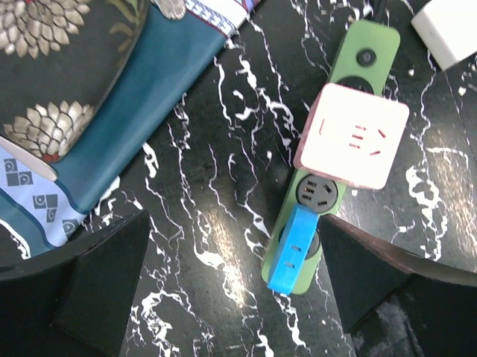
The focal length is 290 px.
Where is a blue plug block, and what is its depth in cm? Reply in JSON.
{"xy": [300, 228], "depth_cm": 20.1}
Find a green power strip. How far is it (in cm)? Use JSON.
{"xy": [370, 44], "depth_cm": 24.9}
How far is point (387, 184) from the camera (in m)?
0.28
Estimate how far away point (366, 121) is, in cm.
19.2
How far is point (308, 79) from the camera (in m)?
0.28
